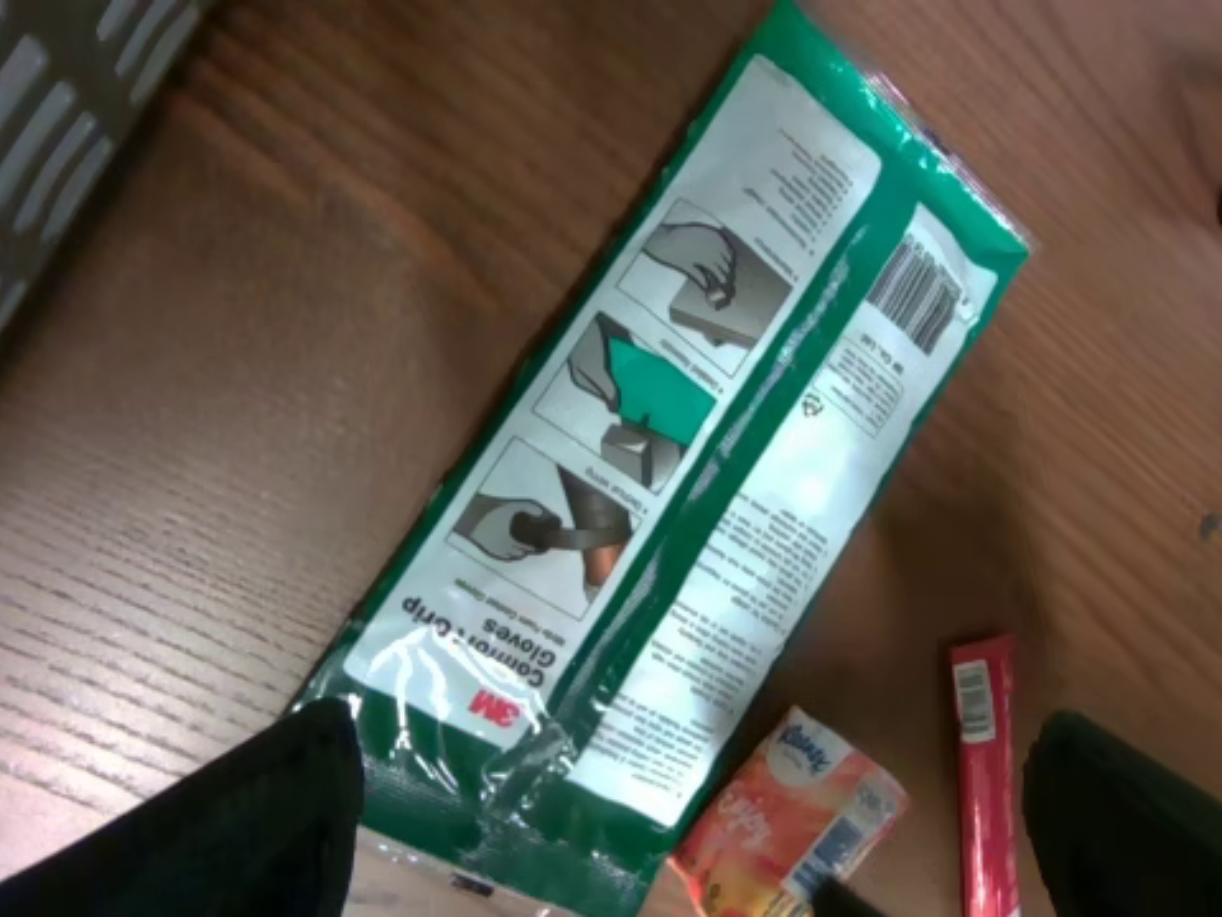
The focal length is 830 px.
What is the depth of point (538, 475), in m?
0.259
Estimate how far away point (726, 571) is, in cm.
28.8
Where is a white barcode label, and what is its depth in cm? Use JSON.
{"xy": [973, 686], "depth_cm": 33.9}
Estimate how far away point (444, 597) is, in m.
0.252
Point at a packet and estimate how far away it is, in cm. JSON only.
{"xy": [558, 645], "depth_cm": 26.6}
